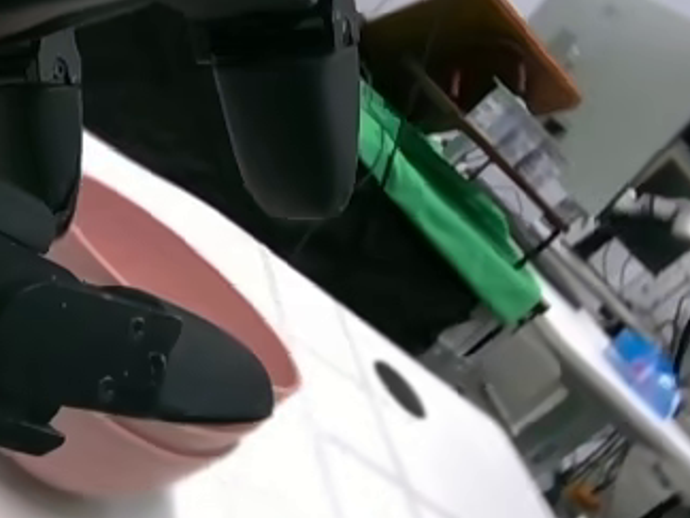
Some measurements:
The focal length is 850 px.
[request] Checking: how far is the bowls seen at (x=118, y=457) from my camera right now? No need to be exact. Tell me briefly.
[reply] 27 cm from the camera.
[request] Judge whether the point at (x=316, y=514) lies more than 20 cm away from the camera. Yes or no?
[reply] yes
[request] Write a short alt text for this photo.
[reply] A black robotic hand reaches toward a pink container on a white table in a cluttered room.
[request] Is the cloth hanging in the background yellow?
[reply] No, it isn't.
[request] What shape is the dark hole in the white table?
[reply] Oval or round
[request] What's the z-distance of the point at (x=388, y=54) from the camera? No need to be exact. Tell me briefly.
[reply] Depth: 126 cm.
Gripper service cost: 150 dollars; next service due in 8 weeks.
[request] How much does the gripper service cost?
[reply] The gripper service costs 150 dollars.
